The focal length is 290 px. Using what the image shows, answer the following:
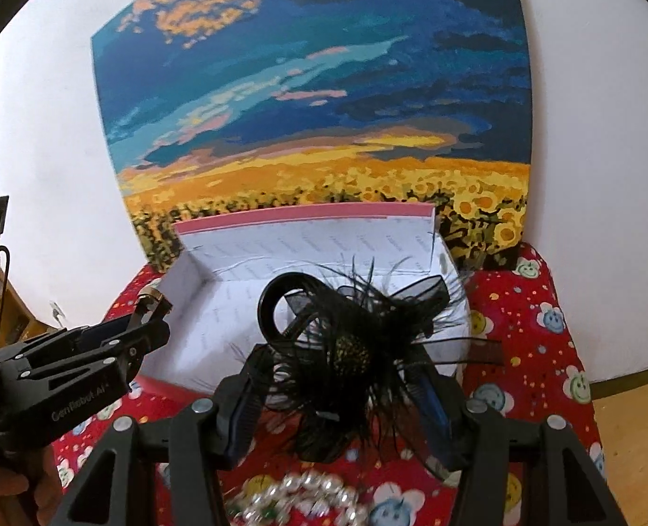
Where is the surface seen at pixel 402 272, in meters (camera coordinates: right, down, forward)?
(0.080, 0.009, 0.291)

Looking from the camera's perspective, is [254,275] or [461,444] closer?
[461,444]

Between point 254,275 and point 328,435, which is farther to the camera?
point 254,275

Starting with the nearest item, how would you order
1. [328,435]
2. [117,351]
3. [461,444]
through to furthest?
1. [461,444]
2. [328,435]
3. [117,351]

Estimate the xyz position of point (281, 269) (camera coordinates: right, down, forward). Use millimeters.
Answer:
(-47, 7, 321)

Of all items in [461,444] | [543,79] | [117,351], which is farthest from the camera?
[543,79]

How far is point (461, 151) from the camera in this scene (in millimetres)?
224

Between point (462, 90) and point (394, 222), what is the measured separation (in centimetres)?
13.7

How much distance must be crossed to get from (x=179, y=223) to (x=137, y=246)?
25.8 centimetres

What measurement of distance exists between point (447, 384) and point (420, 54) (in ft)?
0.80

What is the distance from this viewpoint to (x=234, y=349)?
0.25 metres

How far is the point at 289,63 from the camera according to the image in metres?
0.21

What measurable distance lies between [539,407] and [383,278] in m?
0.20

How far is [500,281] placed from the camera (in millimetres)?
259

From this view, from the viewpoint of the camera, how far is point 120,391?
0.10 metres

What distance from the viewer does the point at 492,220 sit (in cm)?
24.9

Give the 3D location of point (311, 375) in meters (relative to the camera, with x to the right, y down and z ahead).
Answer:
(-0.005, 0.039, 0.094)

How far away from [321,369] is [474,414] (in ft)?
0.17

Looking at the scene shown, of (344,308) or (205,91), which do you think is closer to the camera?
(344,308)

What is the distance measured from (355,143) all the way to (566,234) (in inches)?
11.67

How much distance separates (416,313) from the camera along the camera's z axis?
4.09 inches

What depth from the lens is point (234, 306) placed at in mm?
302

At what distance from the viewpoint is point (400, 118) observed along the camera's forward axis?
0.22m
